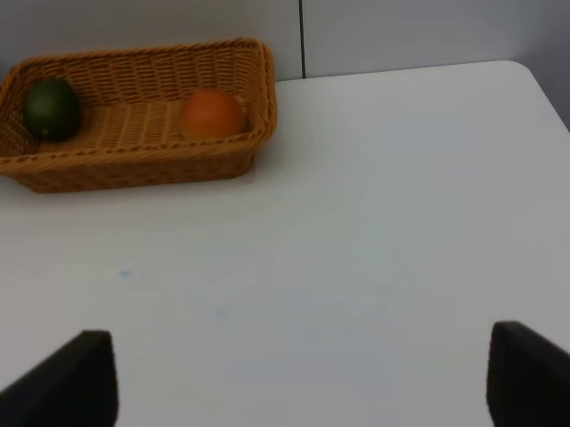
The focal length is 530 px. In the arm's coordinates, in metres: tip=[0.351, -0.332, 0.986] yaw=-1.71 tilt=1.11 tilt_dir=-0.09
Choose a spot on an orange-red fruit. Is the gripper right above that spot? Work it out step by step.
Orange-red fruit: at (212, 113)
Where the gripper would land: below the picture
Gap right in the picture ≈ -0.098 m
Gap up in the picture ≈ 0.378 m
Picture right, in the arm's axes = (cos(yaw), sin(yaw)) = (cos(-1.71), sin(-1.71)) = (-0.139, -0.990)
Picture up, in the arm's axes = (-sin(yaw), cos(yaw)) = (0.990, -0.139)
Move = gap right × picture right + gap up × picture up = -0.098 × (-0.139, -0.990) + 0.378 × (0.990, -0.139) = (0.388, 0.044) m
Target = tip + move = (0.351, -0.332) + (0.388, 0.044) = (0.739, -0.288) m
Length of the move = √(0.388² + 0.044²) = 0.390 m
Lined up (within 0.02 m)? 0.390 ≥ 0.02, so no
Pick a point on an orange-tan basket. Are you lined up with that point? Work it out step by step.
Orange-tan basket: at (134, 165)
Where the gripper would land: below the picture
Gap right in the picture ≈ -0.167 m
Gap up in the picture ≈ 0.313 m
Picture right, in the arm's axes = (cos(yaw), sin(yaw)) = (cos(-1.71), sin(-1.71)) = (-0.139, -0.990)
Picture up, in the arm's axes = (-sin(yaw), cos(yaw)) = (0.990, -0.139)
Move = gap right × picture right + gap up × picture up = -0.167 × (-0.139, -0.990) + 0.313 × (0.990, -0.139) = (0.333, 0.122) m
Target = tip + move = (0.351, -0.332) + (0.333, 0.122) = (0.684, -0.210) m
Length of the move = √(0.333² + 0.122²) = 0.355 m
Lined up (within 0.02 m)? 0.355 ≥ 0.02, so no
